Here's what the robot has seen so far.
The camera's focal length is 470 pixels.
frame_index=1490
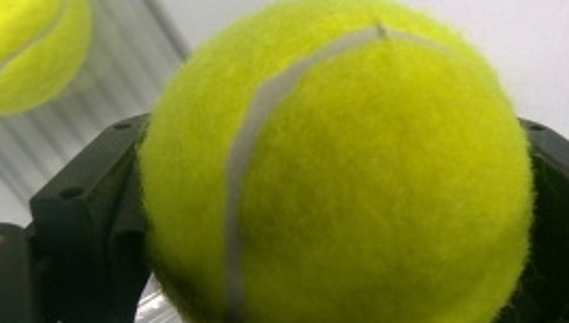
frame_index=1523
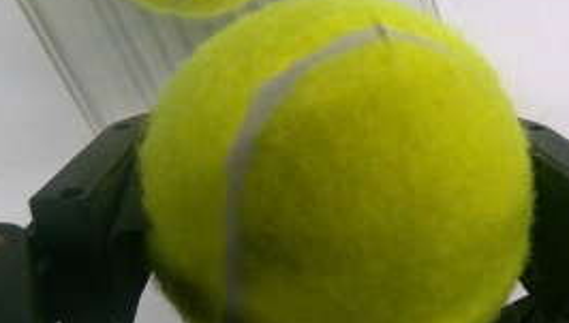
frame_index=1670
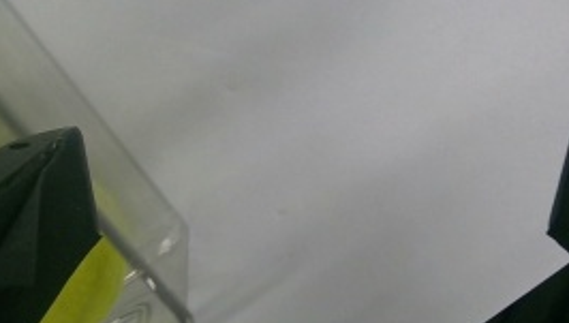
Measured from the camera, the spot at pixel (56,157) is 77 mm away.
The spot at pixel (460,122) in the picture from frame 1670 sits 209 mm from the camera.
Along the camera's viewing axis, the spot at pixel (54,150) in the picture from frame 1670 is 76 mm out.
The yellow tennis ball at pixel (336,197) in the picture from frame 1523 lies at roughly 53 mm from the camera.
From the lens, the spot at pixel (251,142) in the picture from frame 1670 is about 194 mm away.
